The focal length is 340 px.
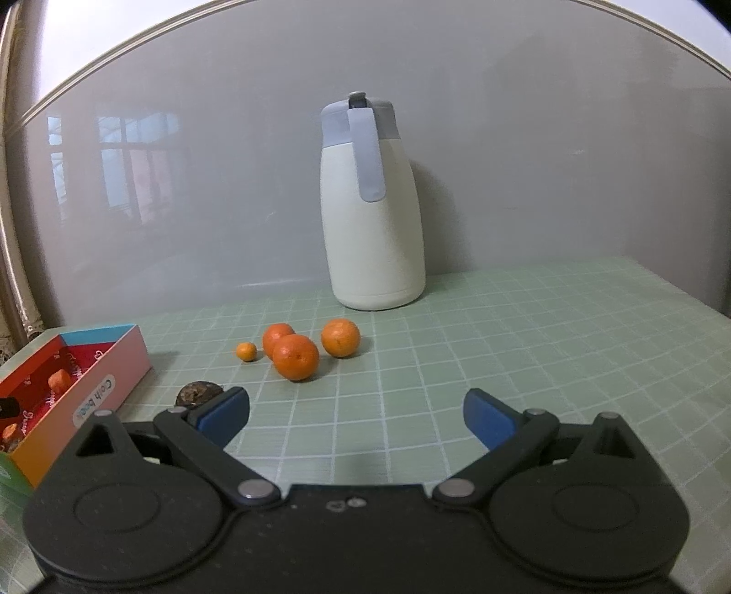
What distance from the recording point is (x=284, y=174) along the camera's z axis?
48.0 cm

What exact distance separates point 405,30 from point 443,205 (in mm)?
296

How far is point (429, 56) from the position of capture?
0.40 m

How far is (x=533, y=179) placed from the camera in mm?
468

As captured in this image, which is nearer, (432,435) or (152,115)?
(432,435)

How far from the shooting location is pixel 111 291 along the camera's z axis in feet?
1.84

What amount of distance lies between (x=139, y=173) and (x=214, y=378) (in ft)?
1.39

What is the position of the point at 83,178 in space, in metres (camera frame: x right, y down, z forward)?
(-0.545, -0.266, 0.474)

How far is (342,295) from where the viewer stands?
438 mm

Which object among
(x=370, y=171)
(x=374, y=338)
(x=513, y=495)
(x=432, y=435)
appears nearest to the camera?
(x=513, y=495)

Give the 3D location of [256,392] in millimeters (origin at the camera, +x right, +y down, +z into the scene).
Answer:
(-91, 73, 295)

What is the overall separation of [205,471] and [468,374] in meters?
0.25

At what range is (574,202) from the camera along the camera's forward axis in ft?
1.57

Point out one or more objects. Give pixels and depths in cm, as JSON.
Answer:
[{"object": "dark wrinkled fruit", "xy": [198, 393], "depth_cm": 25.6}, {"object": "green gridded table", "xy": [526, 347], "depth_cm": 30.0}, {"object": "grey-blue lid", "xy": [336, 125], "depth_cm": 35.3}]

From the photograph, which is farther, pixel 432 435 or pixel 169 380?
pixel 169 380

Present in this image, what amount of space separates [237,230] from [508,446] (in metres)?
0.53

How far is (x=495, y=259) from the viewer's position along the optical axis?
1.710 feet

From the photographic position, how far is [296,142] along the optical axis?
46.1 cm
